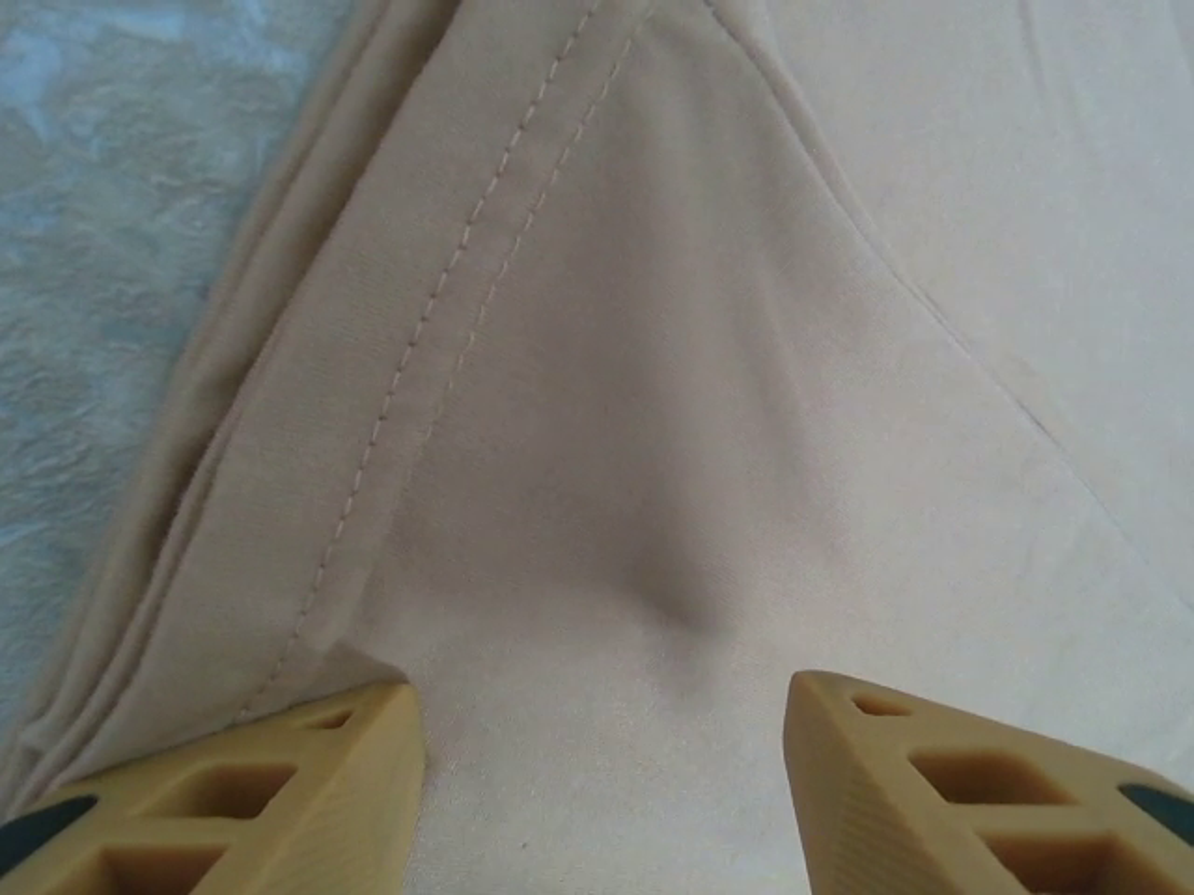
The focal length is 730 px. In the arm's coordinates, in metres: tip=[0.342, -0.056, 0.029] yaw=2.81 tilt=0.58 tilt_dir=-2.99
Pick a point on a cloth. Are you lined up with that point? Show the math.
Cloth: pixel (657, 358)
Going straight down, the gripper lands at: (551, 666)
Offset right in the picture ~ 0.016 m
Offset up in the picture ~ 0.043 m
Picture right, in the arm's axes = (cos(yaw), sin(yaw)) = (cos(2.81), sin(2.81)) = (-0.946, 0.326)
Picture up, in the arm's axes = (-sin(yaw), cos(yaw)) = (-0.326, -0.946)
Move = offset right * picture right + offset up * picture up = 0.016 * (-0.946, 0.326) + 0.043 * (-0.326, -0.946) = (-0.029, -0.035) m
New position = tip + move = (0.342, -0.056) + (-0.029, -0.035) = (0.313, -0.091) m
Distance to move = sqrt((-0.029)**2 + (-0.035)**2) = 0.045 m
Lined up (within 0.02 m)? 0.045 >= 0.02, so no
